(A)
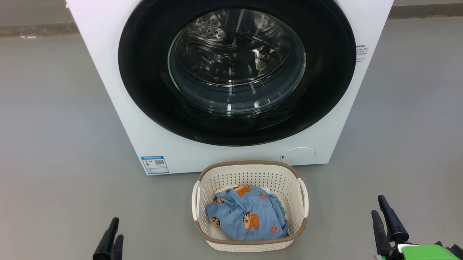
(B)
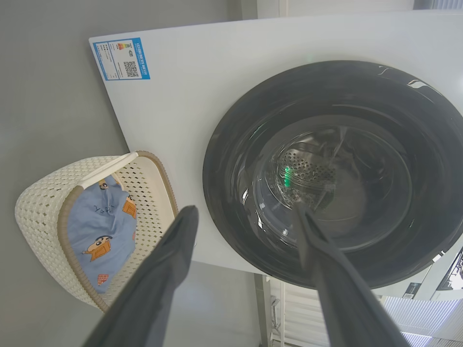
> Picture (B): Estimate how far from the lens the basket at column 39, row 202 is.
About 33.8 cm.
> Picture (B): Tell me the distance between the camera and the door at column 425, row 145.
About 32.2 cm.
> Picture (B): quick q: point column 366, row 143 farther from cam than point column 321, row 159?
No.
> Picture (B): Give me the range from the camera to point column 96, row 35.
About 46.1 cm.
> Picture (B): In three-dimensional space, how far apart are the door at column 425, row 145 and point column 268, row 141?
About 23.6 cm.
